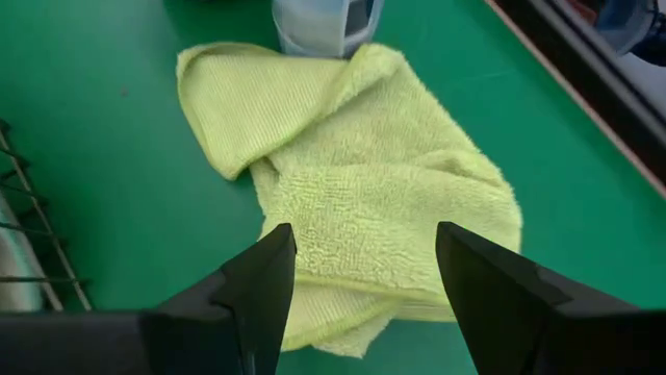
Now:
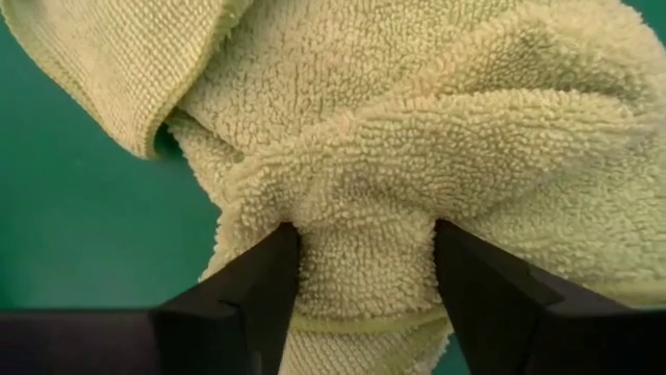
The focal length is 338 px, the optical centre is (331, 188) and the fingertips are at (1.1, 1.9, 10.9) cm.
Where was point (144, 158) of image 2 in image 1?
[228, 178]
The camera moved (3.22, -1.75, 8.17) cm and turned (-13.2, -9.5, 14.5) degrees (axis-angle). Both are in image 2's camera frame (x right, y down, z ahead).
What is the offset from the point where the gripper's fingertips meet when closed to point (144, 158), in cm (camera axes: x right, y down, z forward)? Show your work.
In image 1: (228, 178)
Lens distortion: small
Corrected for the turn = (228, 178) rotated by (13.2, 9.5, -14.5) degrees = (276, 120)
Parallax in x = 276 - 144 = 132 px
Pixels from centre = 276 - 331 = -55 px
Depth = (focal length * move right - pixels from centre * move ahead) / parallax = (338 * 3.22 - (-55) * 8.17) / 132 = (1088.36 - (-449.35)) / 132 = 1537.71 / 132 = 11.6 cm
Right of the camera = (x - centre x) * depth / focal length = (144 - 331) * 11.6 / 338 = -6.4 cm
Down from the camera = (y - centre y) * depth / focal length = (158 - 188) * 11.6 / 338 = -1.0 cm
Offset = (right, down, depth) - fingertips = (-6.4, -1.0, 11.6) - (1.1, 1.9, 10.9) = (-7.5, -2.9, 0.7) cm
Between the fingers? no
